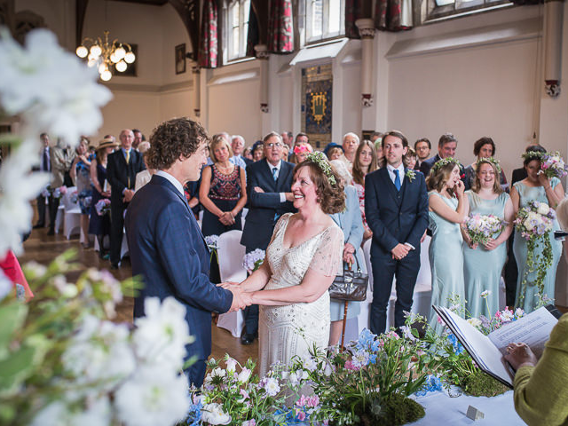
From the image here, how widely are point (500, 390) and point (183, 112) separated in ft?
56.8

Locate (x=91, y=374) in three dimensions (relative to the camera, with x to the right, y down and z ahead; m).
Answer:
(-0.19, 0.16, 0.57)

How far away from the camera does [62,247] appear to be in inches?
378

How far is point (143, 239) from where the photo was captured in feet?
7.28

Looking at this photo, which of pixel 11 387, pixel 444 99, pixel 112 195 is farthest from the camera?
pixel 444 99

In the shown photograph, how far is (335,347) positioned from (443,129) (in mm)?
7646

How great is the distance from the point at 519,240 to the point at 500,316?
3.04m

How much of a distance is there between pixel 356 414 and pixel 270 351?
999 mm

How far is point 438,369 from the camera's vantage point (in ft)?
7.67

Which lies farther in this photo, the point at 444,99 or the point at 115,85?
the point at 115,85

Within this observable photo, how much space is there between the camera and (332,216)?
4549 millimetres

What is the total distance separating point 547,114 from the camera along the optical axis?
24.3 feet

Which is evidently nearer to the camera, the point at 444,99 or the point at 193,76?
the point at 444,99

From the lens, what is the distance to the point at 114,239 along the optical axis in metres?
7.96

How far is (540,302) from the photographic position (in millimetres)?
2759

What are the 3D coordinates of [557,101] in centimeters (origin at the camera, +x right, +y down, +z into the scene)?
(340, -139, 729)

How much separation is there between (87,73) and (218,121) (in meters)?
16.1

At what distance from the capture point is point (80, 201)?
9233mm

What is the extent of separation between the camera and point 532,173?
5.40 metres

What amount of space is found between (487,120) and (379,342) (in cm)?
714

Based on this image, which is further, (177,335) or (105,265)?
(105,265)

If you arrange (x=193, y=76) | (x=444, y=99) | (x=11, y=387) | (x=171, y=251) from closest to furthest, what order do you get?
(x=11, y=387) < (x=171, y=251) < (x=444, y=99) < (x=193, y=76)

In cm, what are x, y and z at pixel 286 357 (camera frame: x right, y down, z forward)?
(1, 70, 282)
